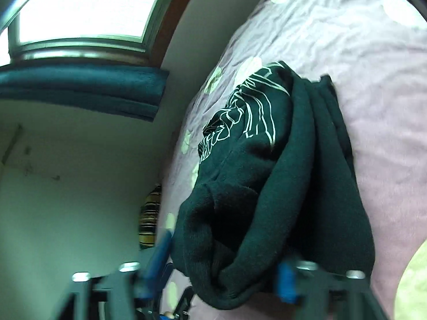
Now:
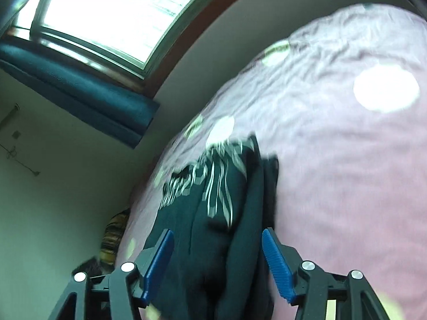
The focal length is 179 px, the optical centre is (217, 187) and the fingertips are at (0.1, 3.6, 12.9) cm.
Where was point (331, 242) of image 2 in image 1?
[424, 161]
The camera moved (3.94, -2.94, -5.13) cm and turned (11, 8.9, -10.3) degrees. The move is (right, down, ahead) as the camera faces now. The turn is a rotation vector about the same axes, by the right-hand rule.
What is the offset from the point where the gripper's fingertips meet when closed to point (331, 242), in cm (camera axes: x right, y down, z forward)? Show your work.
In image 1: (424, 161)
Lens distortion: too large to triangulate
Depth ≈ 13.8 cm
Right of the camera ≈ 10.7 cm
Down from the camera ≈ 5.2 cm
Offset = (right, down, depth) - fingertips = (10.7, 5.2, 13.8) - (0.1, 3.6, 12.9) = (10.6, 1.6, 0.9) cm
Would closing now pinch that exact spot? no
